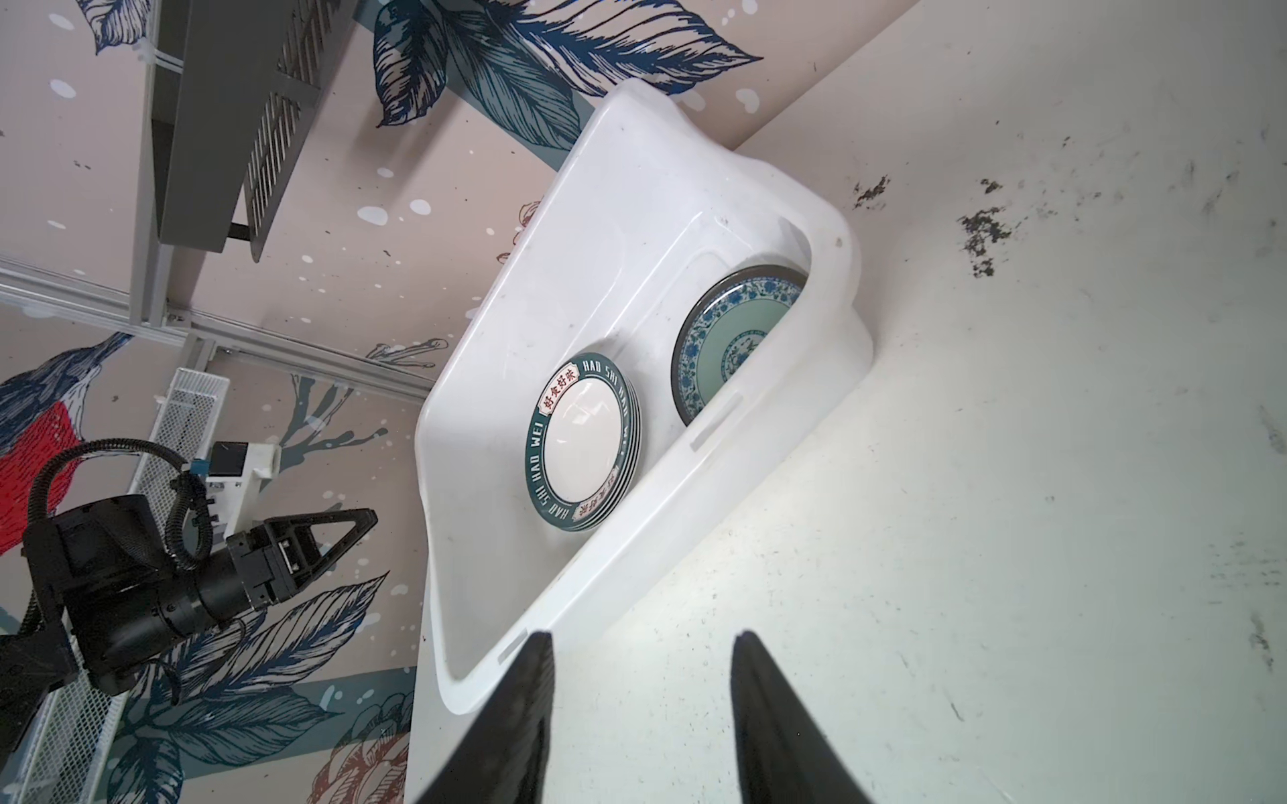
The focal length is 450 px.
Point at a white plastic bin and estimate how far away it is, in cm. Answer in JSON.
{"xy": [659, 213], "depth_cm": 47.2}
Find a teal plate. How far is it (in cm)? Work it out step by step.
Pixel: (753, 297)
Edges: (671, 388), (778, 266)
Apparent size = sqrt((778 - 671)^2 + (388 - 266)^2) = 162 px
True size ≈ 13.7 cm
Distance from the camera = focal length * true size / apparent size = 450 * 13.7 / 162 = 38.1 cm
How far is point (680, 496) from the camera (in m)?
0.247
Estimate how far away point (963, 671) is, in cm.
25.6
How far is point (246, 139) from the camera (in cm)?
28.5
